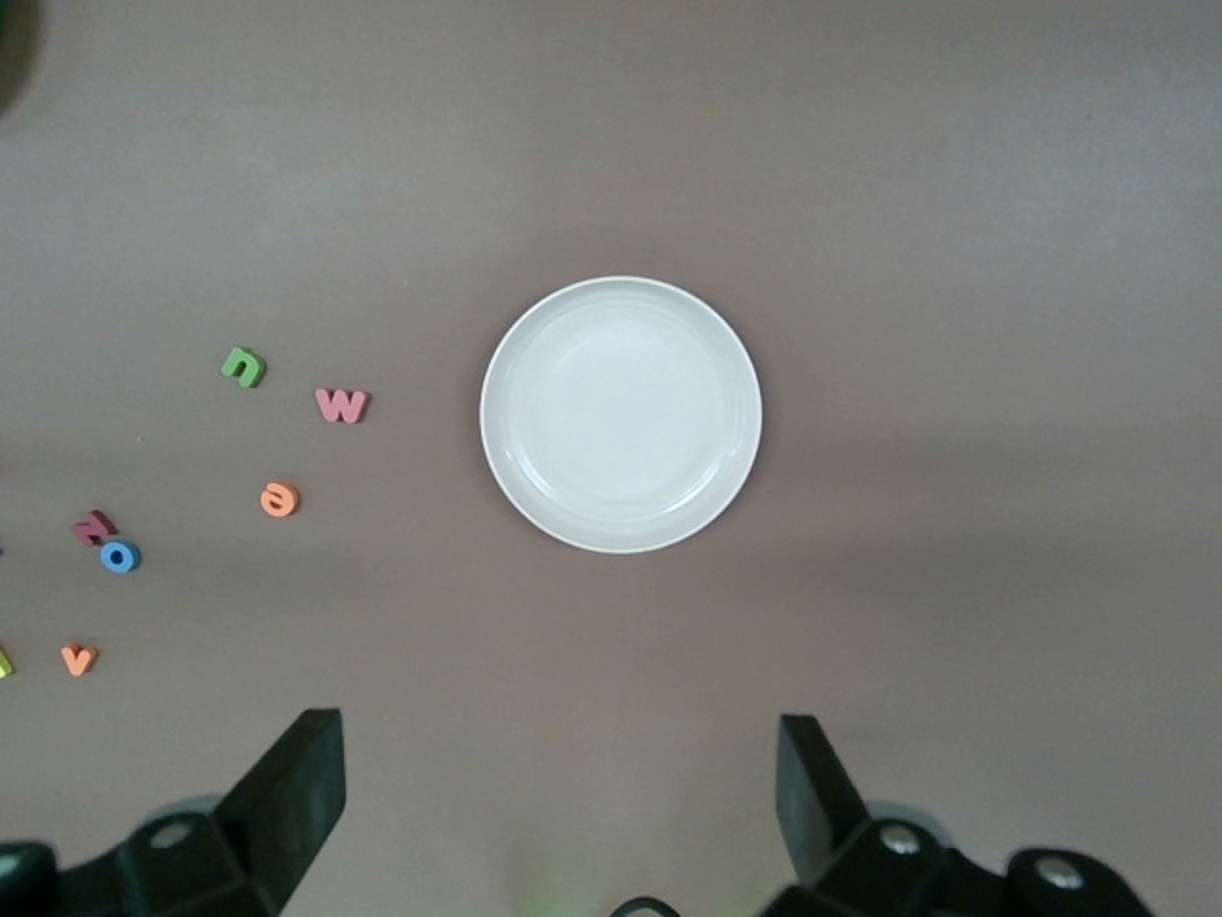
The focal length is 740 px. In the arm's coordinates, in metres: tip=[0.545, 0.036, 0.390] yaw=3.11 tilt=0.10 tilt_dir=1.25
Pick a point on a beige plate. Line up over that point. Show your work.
Beige plate: at (621, 415)
Where the gripper would land: (610, 432)
Gap right in the picture ≈ 0.009 m
Gap up in the picture ≈ 0.013 m
Picture right, in the arm's axes = (cos(yaw), sin(yaw)) = (cos(3.11), sin(3.11)) = (-1.000, 0.032)
Picture up, in the arm's axes = (-sin(yaw), cos(yaw)) = (-0.032, -1.000)
Move = gap right × picture right + gap up × picture up = 0.009 × (-1.000, 0.032) + 0.013 × (-0.032, -1.000) = (-0.009, -0.013) m
New position = tip + move = (0.545, 0.036) + (-0.009, -0.013) = (0.536, 0.023) m
Length of the move = √((-0.009)² + (-0.013)²) = 0.016 m
Lined up before the move (within 0.02 m)? 0.016 < 0.02, so yes
